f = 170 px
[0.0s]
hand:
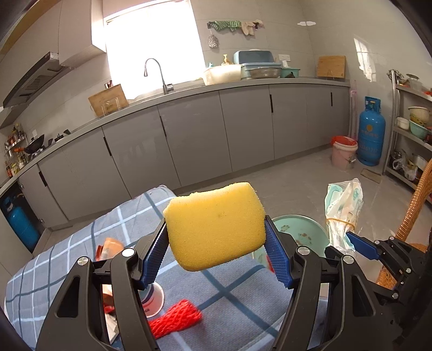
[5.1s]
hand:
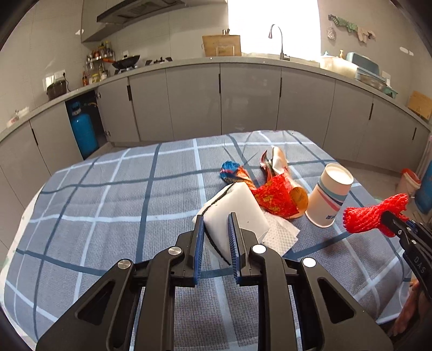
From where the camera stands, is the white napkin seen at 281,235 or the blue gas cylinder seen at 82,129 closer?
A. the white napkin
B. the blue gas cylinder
A
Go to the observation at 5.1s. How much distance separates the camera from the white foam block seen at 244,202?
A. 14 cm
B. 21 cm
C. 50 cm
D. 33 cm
A
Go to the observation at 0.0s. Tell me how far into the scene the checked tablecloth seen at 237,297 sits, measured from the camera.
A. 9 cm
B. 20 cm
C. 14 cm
B
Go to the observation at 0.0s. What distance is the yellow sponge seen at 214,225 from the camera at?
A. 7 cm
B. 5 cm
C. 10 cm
C
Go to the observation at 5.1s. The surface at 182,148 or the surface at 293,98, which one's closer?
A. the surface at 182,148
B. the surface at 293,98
A
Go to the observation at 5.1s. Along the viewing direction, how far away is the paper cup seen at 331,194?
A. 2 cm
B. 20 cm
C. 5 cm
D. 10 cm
B
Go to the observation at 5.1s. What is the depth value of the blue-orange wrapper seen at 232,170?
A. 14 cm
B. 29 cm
B
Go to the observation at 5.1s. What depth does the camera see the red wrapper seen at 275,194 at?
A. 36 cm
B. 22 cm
B
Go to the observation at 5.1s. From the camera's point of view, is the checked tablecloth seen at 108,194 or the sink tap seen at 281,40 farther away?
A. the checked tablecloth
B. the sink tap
B
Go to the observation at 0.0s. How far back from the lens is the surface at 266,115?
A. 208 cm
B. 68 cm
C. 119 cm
C
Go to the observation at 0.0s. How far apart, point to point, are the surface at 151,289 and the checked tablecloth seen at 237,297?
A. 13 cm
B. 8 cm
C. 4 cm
A
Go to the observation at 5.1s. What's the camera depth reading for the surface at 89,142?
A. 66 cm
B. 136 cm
B
